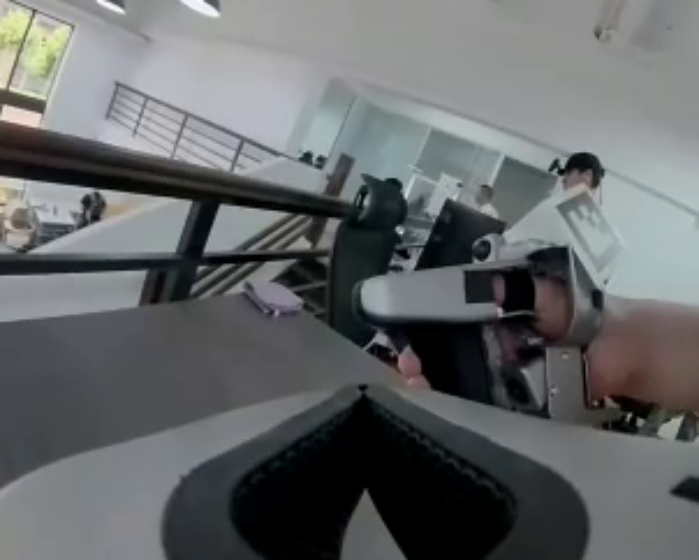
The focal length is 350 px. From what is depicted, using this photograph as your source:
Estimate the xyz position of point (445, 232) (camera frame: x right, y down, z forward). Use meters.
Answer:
(0.506, -0.242, 1.785)

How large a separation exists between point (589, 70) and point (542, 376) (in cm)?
391.4

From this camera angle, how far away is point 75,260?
58.2 cm

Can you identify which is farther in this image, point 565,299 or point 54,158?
point 54,158

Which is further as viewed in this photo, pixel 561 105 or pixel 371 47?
pixel 371 47

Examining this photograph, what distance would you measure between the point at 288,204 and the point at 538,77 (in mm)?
3299

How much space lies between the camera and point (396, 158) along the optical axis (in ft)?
16.920

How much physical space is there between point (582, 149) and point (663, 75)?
119.4 cm

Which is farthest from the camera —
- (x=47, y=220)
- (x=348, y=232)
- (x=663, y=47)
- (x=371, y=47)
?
(x=47, y=220)

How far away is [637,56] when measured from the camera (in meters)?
2.368

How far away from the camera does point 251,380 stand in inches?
23.67

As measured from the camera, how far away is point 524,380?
20.2 cm

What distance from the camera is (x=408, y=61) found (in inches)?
133.73

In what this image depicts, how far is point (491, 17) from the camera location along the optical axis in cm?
292.8

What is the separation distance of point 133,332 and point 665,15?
3.987m

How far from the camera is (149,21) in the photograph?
16.475 feet

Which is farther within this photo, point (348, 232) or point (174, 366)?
point (348, 232)

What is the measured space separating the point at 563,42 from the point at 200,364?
4086 mm

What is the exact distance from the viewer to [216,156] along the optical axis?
15.768ft

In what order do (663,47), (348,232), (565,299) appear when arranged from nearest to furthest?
(565,299)
(348,232)
(663,47)

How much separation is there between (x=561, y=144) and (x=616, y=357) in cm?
354.0

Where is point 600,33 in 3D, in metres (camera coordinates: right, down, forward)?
(2.405, -2.242, 2.315)

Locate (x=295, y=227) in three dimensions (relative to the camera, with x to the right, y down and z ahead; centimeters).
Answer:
(-54.6, -51.1, 343.0)
